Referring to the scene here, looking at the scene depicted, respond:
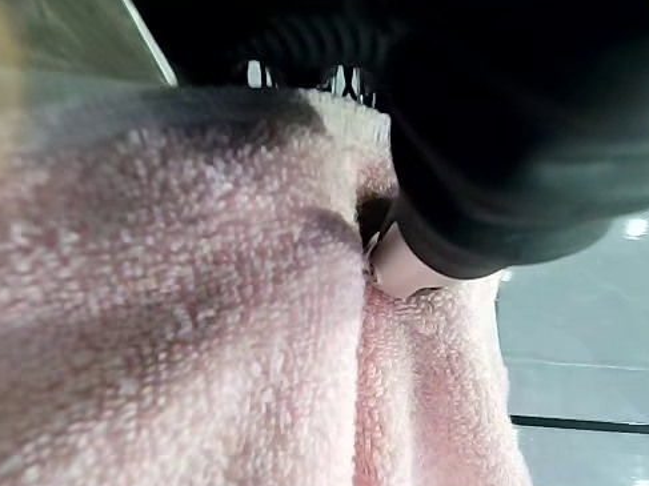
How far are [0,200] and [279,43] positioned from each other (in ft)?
0.23

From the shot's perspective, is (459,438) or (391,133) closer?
(391,133)

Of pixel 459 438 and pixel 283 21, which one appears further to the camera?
pixel 459 438

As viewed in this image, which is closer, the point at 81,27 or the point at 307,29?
the point at 307,29

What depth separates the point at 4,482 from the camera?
8.8cm

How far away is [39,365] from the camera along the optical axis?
10.3 centimetres

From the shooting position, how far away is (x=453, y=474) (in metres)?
0.10

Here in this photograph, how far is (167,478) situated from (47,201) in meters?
0.07

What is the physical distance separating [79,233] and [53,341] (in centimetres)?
2.7

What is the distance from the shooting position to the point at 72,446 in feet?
0.30

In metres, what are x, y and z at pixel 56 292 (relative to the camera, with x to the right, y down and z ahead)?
(-0.067, 0.013, 0.112)

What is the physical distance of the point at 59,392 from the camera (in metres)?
0.10

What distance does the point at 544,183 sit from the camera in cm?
6.2

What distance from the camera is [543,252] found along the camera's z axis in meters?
0.08

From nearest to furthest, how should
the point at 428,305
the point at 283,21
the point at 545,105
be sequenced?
the point at 545,105 < the point at 283,21 < the point at 428,305

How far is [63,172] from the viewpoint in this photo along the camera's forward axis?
0.354 feet

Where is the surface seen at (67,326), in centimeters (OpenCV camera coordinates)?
(-6.3, 2.1, 10.8)

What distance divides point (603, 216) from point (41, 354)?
0.12 m

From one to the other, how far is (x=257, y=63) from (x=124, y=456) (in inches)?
3.52

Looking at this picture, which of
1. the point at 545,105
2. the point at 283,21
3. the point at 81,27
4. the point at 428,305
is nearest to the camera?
the point at 545,105

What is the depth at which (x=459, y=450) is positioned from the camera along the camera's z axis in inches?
4.05

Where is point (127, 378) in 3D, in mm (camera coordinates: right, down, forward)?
(-45, 31, 97)
